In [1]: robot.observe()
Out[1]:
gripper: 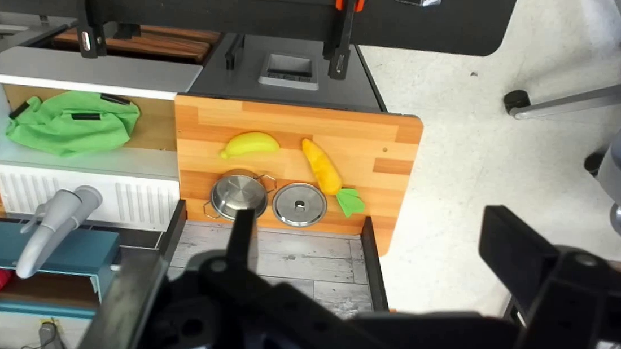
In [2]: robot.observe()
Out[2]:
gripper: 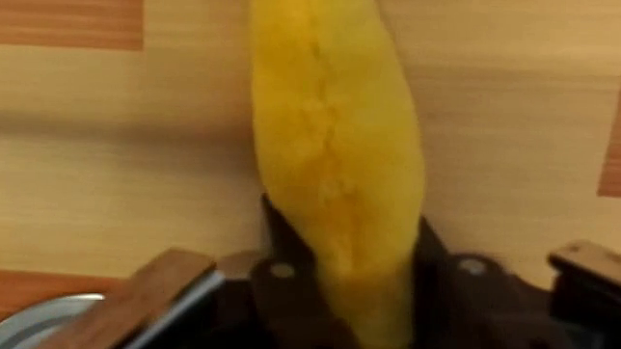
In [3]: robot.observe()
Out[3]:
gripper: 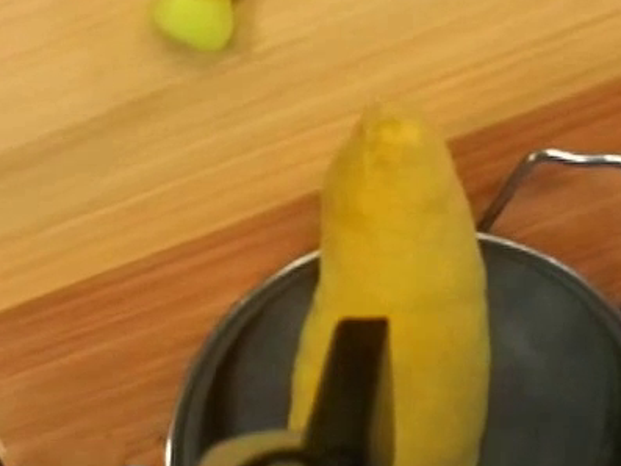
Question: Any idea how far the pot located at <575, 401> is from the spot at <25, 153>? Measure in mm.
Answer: 127mm

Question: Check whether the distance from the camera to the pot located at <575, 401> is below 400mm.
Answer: yes

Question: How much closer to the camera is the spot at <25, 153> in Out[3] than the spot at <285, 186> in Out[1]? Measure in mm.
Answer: 474mm

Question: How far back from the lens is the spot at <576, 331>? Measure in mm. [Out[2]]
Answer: 117mm

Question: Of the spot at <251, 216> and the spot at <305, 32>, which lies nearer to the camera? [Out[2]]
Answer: the spot at <305, 32>

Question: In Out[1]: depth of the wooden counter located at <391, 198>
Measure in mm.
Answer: 737mm

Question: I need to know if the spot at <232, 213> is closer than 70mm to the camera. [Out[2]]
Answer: no

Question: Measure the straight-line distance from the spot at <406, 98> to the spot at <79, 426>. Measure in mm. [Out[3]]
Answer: 104mm

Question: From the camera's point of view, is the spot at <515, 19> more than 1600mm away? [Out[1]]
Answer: no

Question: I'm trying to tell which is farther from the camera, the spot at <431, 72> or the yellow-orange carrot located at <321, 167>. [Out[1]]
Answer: the spot at <431, 72>

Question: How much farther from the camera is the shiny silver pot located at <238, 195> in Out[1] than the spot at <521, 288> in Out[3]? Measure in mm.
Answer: 492mm

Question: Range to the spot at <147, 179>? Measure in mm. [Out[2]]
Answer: 175mm

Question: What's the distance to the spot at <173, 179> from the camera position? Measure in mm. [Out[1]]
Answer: 730mm

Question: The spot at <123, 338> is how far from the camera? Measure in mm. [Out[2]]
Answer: 103mm

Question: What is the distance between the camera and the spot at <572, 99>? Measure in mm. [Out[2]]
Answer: 172mm

